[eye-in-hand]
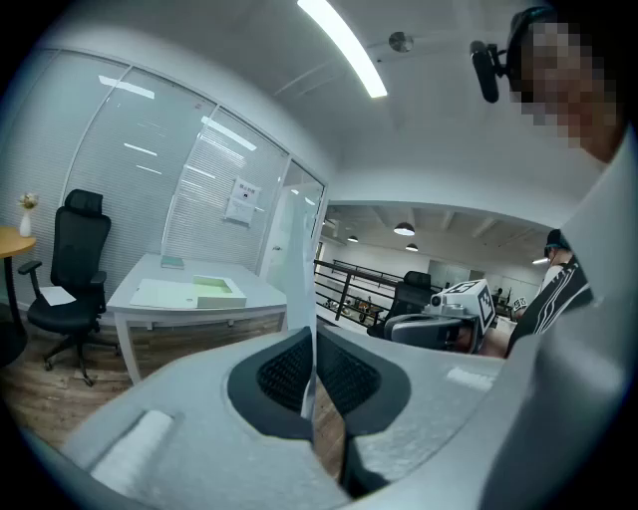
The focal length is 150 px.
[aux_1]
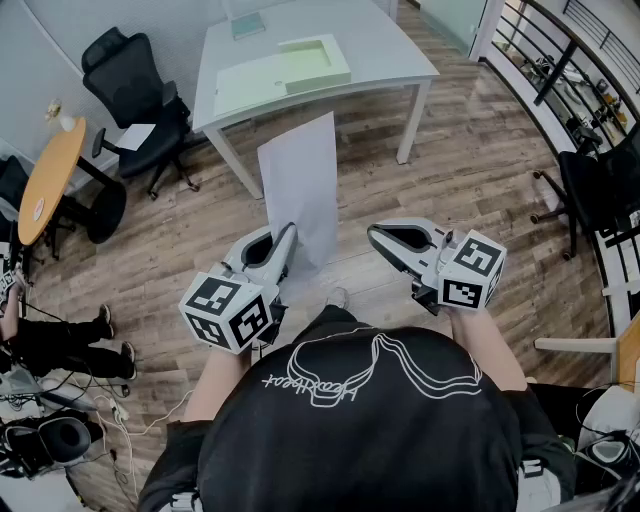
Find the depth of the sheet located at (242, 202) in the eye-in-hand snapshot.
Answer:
160 cm.
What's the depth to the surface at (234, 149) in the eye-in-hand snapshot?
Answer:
138 cm.
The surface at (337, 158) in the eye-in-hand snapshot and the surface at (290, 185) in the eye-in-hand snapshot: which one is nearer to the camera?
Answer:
The surface at (290, 185) in the eye-in-hand snapshot.
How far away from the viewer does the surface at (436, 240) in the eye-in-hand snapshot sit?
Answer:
469 cm.
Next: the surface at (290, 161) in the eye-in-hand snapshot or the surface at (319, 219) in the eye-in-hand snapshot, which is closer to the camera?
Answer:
The surface at (290, 161) in the eye-in-hand snapshot.
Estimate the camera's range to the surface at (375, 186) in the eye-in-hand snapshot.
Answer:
231 cm.
